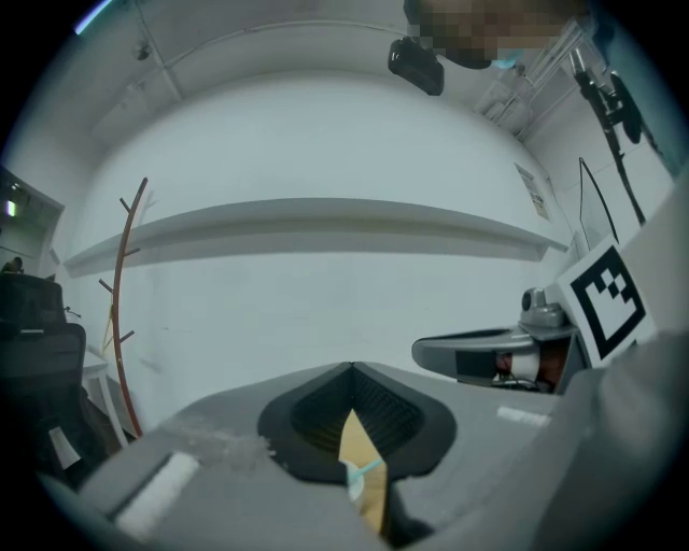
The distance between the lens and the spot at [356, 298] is 64.3 cm.
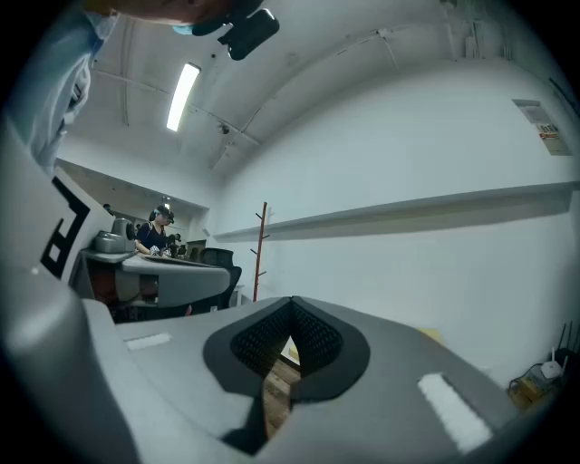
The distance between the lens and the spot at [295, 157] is 141.1 cm.
